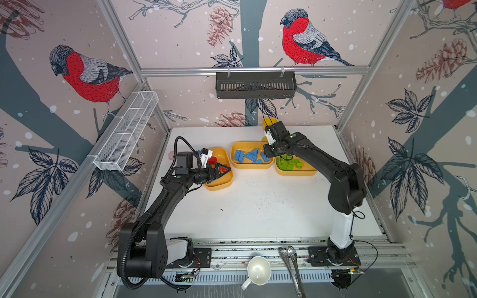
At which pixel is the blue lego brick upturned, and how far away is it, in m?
(239, 155), 1.068 m
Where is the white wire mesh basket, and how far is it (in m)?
(133, 116), 0.872 m
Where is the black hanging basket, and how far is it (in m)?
(282, 84), 0.979 m
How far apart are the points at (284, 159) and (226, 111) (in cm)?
57.8
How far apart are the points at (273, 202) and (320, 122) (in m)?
0.689
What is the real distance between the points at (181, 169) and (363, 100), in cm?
105.3
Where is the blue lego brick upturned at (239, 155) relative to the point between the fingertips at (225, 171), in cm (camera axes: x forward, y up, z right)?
24.6, 5.9, 5.7
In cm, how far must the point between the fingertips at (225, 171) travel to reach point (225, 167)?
5.9
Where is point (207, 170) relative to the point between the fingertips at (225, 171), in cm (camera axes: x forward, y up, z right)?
-7.6, 1.7, -6.8
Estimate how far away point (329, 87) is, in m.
1.070
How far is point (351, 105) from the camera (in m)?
1.128
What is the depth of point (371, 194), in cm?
97.7
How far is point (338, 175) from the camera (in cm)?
50.5
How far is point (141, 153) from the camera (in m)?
1.018
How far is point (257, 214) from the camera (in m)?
0.883
